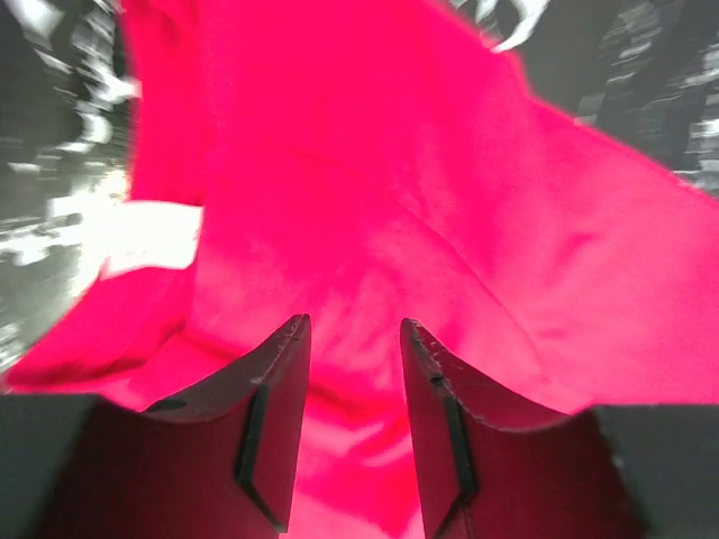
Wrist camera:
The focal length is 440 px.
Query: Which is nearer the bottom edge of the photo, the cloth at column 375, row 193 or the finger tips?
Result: The finger tips are closer to the bottom edge than the cloth at column 375, row 193.
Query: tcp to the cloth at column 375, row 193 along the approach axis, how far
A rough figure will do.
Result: Close to 7 cm.
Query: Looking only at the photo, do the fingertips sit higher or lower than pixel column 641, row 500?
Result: The fingertips are higher in the photo.
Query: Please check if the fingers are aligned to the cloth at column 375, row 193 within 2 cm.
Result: Yes
